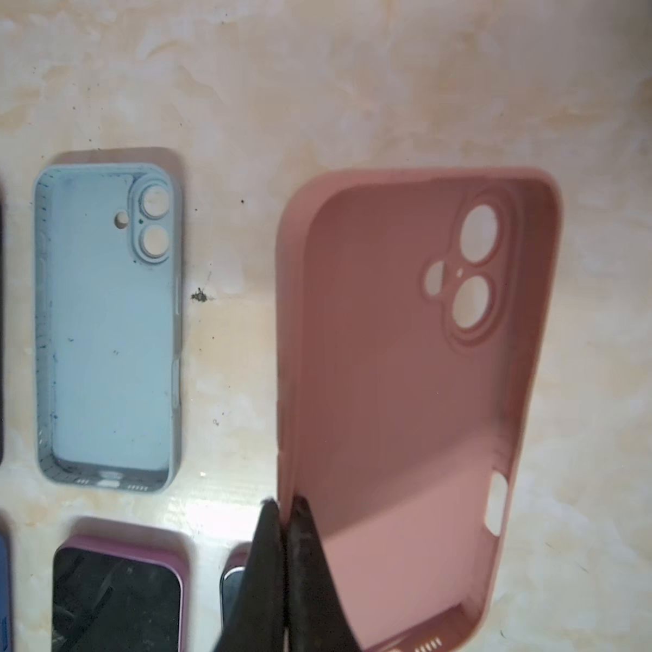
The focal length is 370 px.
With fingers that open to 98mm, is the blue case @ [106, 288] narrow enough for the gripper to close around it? yep
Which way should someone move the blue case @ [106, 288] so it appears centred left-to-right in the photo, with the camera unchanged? right
